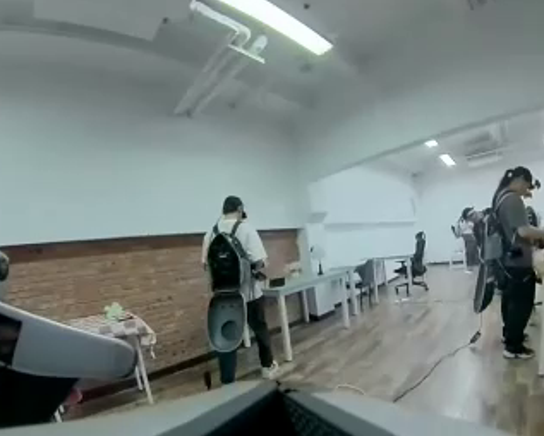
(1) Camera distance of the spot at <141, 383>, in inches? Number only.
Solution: 75
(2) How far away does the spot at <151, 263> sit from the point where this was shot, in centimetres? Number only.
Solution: 233
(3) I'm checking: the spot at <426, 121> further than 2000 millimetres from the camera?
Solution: yes
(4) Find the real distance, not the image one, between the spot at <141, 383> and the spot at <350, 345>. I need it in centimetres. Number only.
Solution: 206
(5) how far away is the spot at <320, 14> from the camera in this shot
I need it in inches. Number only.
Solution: 87
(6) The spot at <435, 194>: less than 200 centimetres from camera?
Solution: no
